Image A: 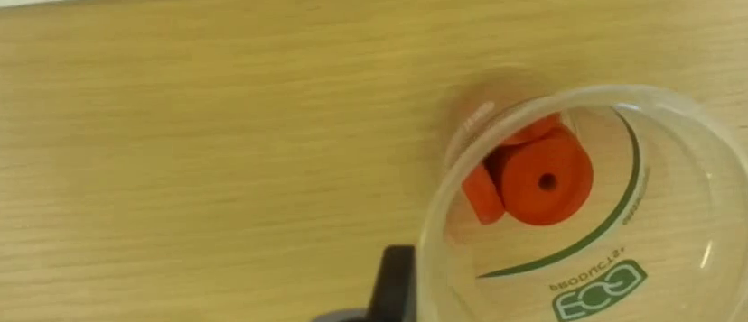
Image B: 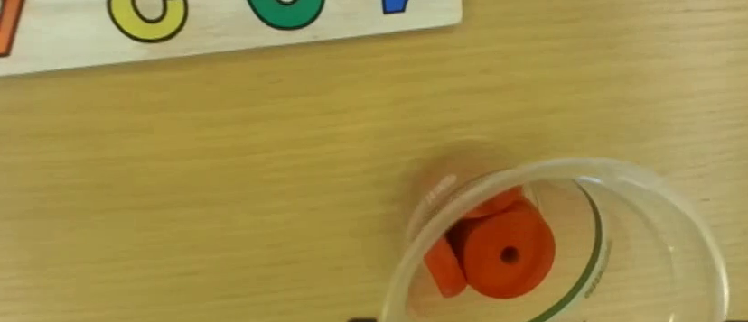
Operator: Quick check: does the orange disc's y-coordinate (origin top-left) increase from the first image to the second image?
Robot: yes
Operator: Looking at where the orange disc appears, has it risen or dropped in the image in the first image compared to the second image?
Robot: risen
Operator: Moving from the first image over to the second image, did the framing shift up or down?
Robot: up
